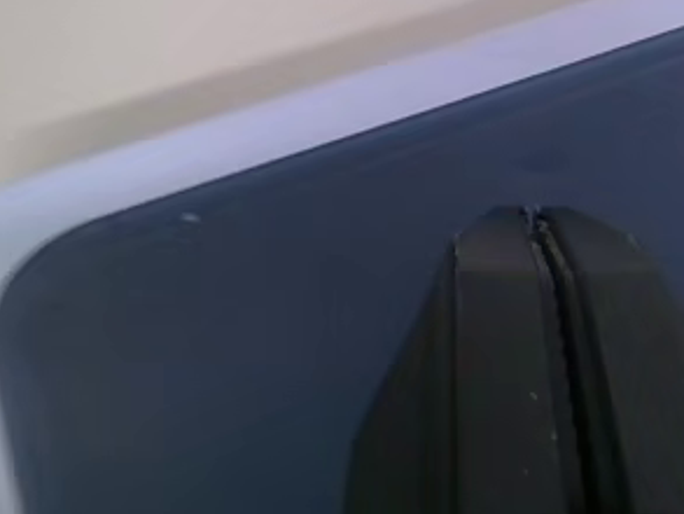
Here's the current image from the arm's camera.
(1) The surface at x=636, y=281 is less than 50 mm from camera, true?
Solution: no
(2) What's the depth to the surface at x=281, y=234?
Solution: approx. 101 mm
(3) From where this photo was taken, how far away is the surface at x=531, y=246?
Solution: approx. 83 mm
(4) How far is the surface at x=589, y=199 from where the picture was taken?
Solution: approx. 109 mm
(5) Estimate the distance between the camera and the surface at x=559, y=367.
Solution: approx. 69 mm
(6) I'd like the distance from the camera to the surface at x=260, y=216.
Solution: approx. 101 mm
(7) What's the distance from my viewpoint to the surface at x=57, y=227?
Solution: approx. 103 mm
